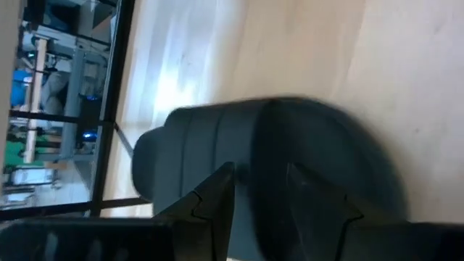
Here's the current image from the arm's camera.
### Based on the wrist camera, what up or down move of the end effector aligns it with the strap at pixel (261,155)?
0.8 cm up

### Give me the side offset to the strap at pixel (261,155), measured from the fingertips.
0.3 cm to the right

### Along the viewing direction, how far away is the strap at pixel (261,155)?
about 11.1 cm

